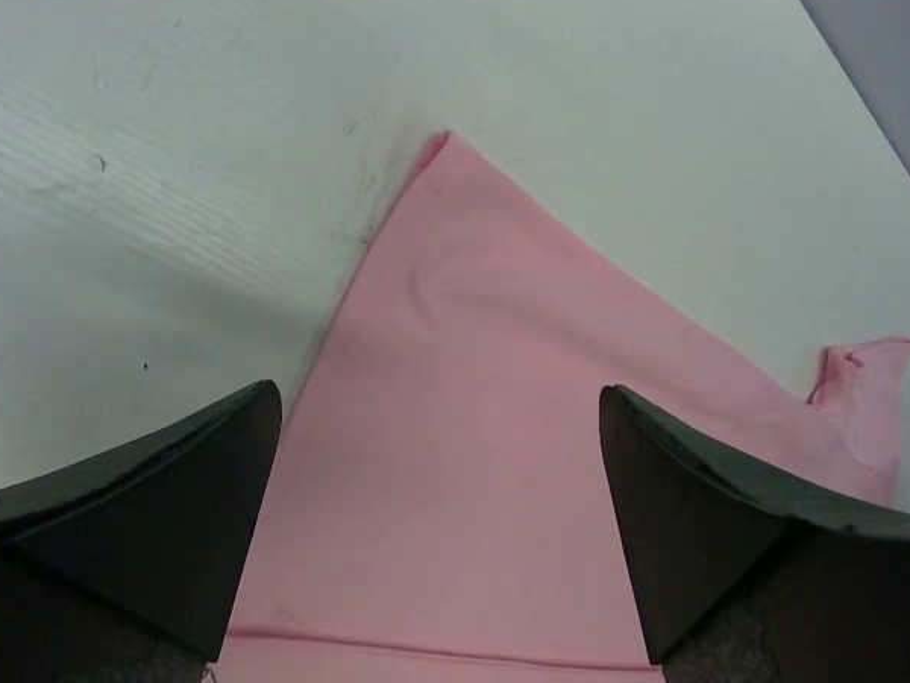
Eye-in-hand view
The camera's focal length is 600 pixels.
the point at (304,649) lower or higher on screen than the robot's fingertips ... lower
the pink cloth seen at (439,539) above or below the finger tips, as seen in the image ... below
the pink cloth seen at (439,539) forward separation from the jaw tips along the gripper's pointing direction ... 0.8 inches
